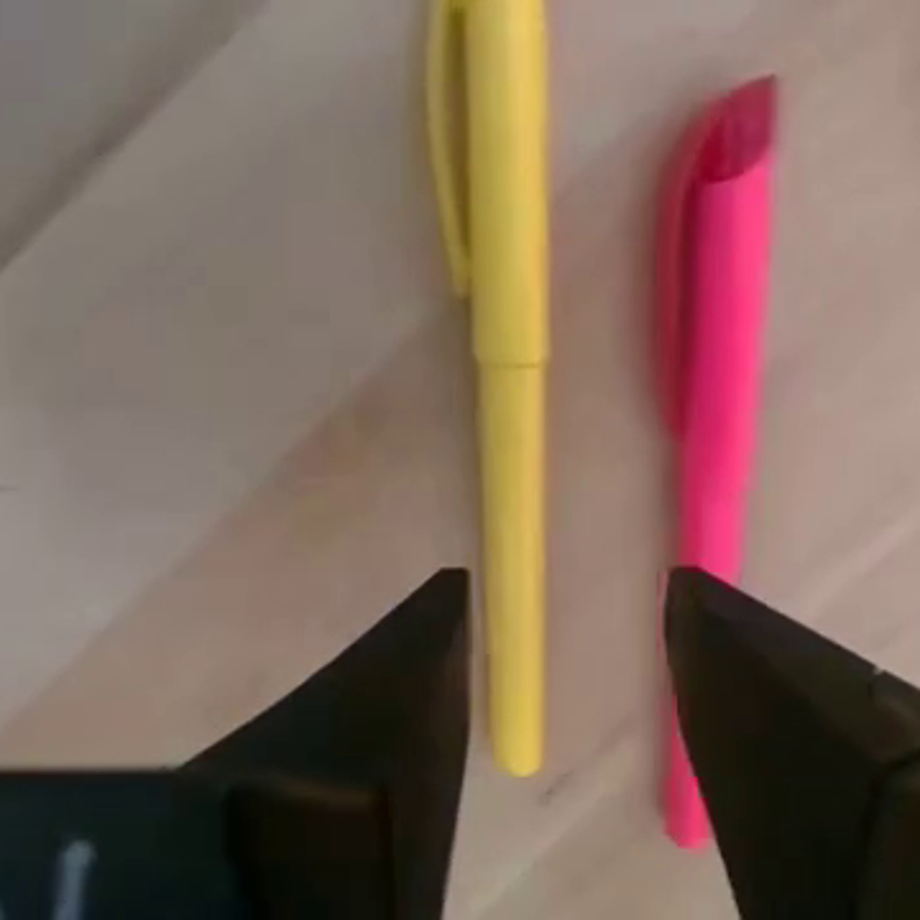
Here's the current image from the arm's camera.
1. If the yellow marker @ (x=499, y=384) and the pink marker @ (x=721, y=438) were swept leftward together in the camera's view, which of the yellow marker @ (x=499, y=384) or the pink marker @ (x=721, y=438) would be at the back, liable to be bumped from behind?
the pink marker
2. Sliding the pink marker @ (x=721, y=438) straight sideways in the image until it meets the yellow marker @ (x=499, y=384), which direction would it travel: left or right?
left
